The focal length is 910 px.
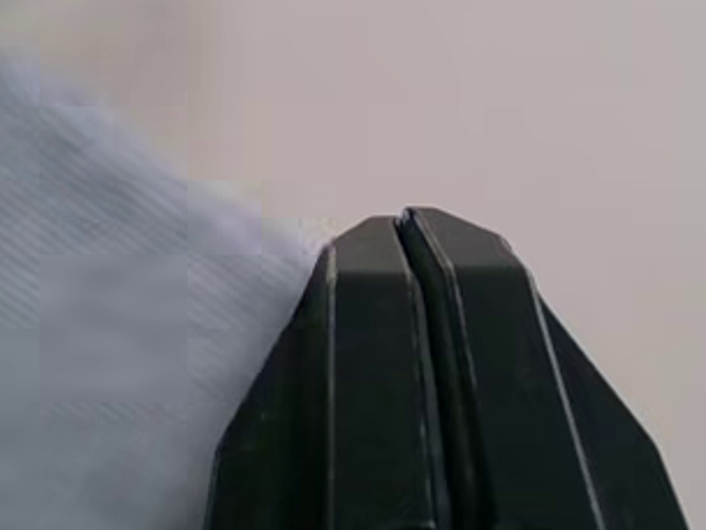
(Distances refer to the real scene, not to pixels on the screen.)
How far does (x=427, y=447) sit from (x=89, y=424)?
4.1cm

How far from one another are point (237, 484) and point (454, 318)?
0.02 metres

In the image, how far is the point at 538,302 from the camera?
0.07 m

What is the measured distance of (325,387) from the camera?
64 millimetres

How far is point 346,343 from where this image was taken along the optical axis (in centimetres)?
6.7

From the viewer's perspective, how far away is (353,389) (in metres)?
0.06

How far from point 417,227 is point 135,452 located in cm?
3.4

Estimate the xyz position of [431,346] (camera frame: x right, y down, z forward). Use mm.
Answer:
(6, 6, 70)

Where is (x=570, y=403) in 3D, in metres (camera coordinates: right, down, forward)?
(0.015, 0.010, 0.065)

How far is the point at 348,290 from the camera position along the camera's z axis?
0.234 ft

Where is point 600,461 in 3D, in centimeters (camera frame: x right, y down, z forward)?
(1.7, 1.3, 6.2)

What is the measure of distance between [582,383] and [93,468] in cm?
4.5

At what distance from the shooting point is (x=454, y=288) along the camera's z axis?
0.237 feet

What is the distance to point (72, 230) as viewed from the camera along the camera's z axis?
10.1 cm

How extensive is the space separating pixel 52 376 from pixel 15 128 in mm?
36

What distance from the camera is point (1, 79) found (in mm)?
118

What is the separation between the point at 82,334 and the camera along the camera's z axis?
95 mm
